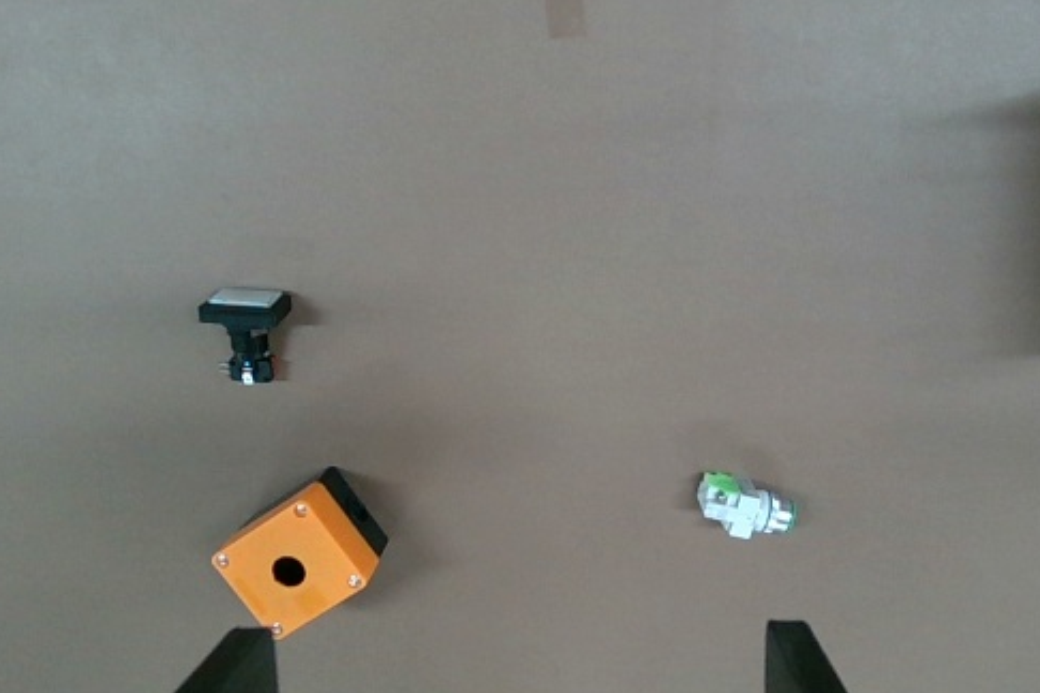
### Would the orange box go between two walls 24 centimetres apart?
Yes

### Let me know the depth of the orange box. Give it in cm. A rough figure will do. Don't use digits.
Fifty-three centimetres

